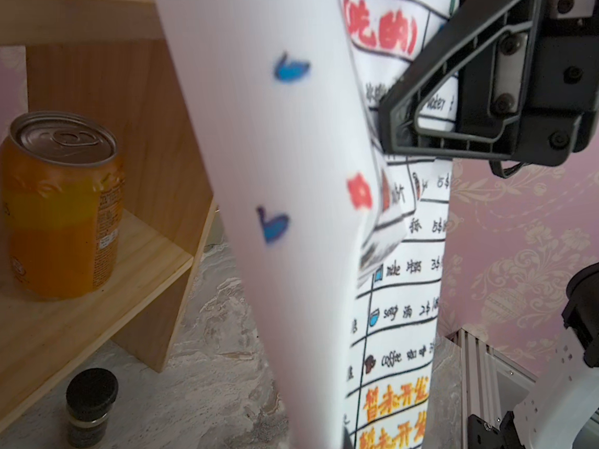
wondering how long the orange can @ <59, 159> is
Roughly 12.0 cm
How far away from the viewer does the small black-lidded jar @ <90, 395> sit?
Roughly 32.9 cm
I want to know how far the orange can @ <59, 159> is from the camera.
Roughly 20.2 cm
